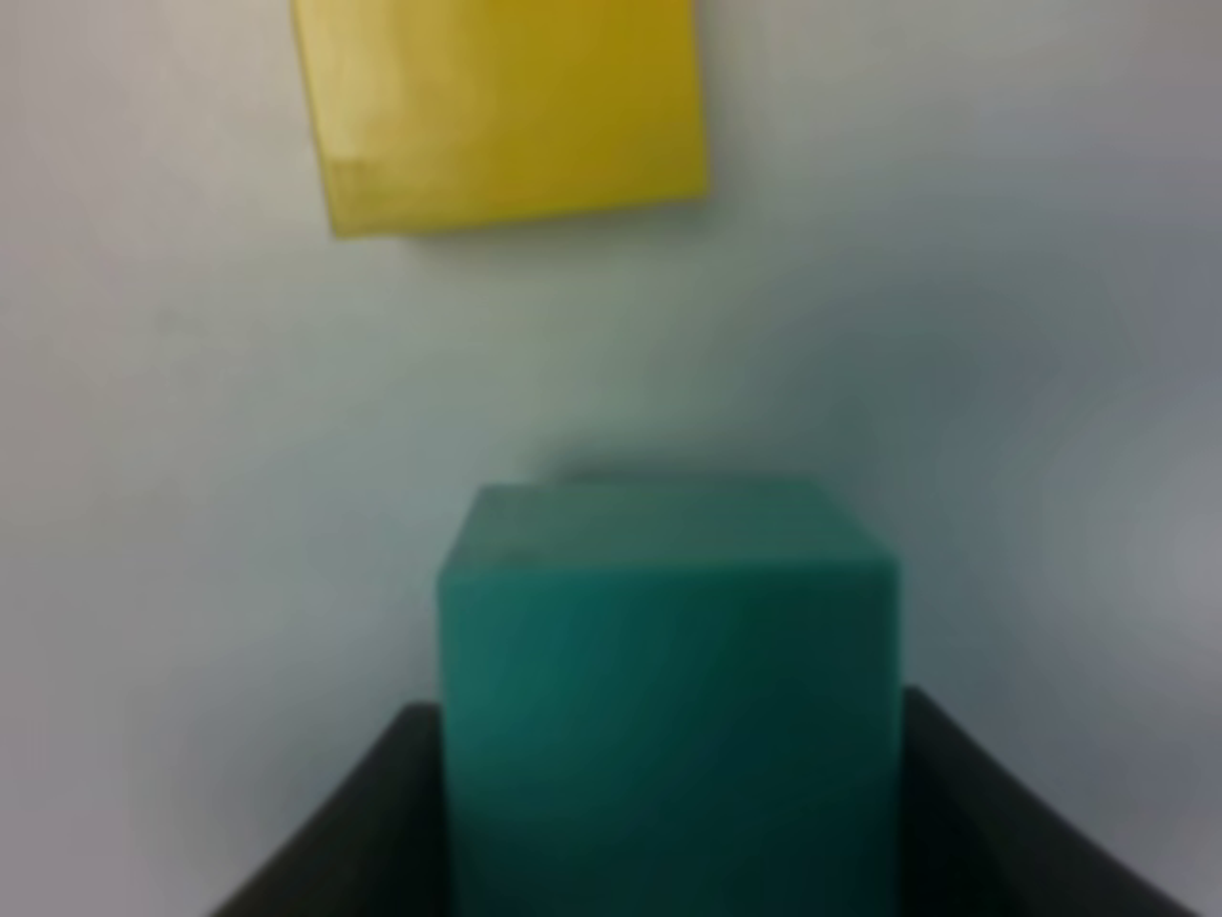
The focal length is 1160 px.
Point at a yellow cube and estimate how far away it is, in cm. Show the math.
Pixel: (501, 106)
Endpoints: (312, 119), (699, 97)
Size in pixels = sqrt((699 - 312)**2 + (119 - 97)**2) = 388 px
True size ~ 3.9 cm
Depth = focal length * true size / size in pixels = 1160 * 3.9 / 388 = 11.7 cm
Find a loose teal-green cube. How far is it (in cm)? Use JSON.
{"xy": [669, 690], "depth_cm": 11.2}
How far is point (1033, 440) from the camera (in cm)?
15.5
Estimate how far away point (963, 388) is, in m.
0.152
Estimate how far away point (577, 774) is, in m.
0.113
